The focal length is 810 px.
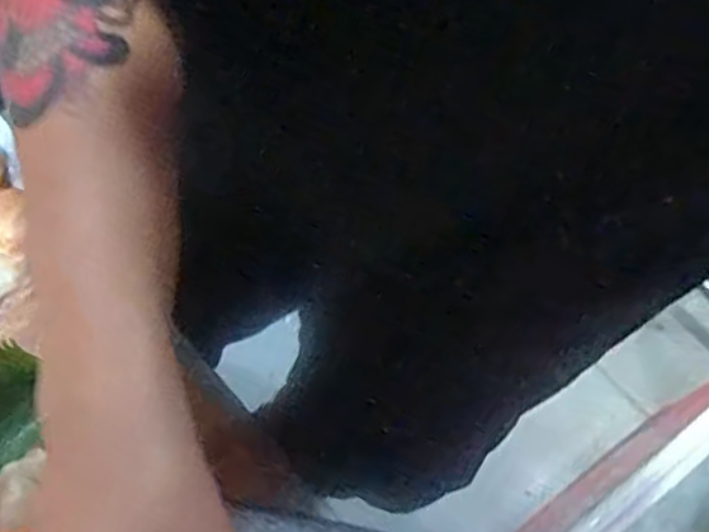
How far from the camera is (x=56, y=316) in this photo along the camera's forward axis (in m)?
0.255

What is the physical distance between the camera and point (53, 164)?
0.279m

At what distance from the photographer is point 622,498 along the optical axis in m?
0.963

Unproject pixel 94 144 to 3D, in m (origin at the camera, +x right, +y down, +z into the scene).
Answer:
(-0.093, -0.044, 0.278)

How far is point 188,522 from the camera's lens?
234mm

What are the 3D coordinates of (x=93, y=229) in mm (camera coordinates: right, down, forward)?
(-91, -13, 269)

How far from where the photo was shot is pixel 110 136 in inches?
11.10

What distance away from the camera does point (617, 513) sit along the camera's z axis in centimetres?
95.9

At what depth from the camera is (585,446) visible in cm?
139.2

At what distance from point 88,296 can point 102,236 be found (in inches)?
0.92

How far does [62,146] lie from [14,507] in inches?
5.87

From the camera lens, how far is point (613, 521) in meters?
0.956

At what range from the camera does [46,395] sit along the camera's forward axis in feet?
0.825

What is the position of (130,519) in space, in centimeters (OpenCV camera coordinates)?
(-6.6, 7.5, 22.5)
